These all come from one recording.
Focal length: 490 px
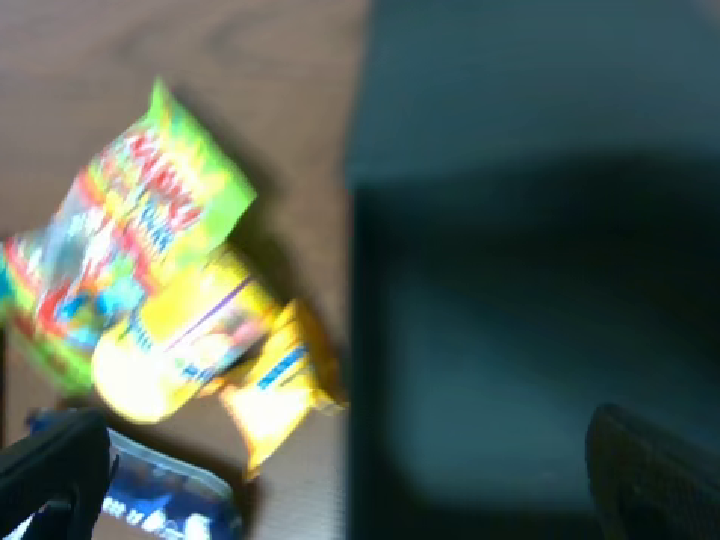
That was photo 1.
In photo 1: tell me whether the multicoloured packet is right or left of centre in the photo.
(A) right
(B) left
B
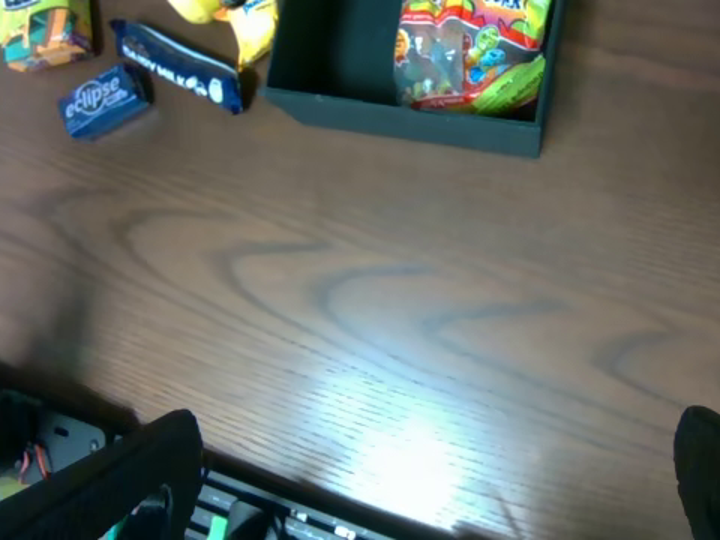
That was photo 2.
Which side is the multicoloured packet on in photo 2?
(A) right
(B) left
A
